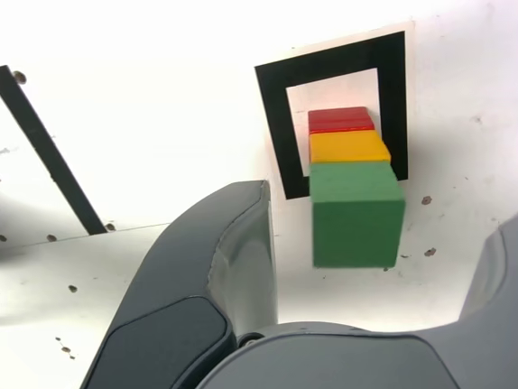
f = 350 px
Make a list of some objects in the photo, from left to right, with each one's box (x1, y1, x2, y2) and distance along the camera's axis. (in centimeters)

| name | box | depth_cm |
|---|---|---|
| red cube | [308, 107, 375, 134] | 22.9 |
| yellow cube | [310, 130, 391, 163] | 19.3 |

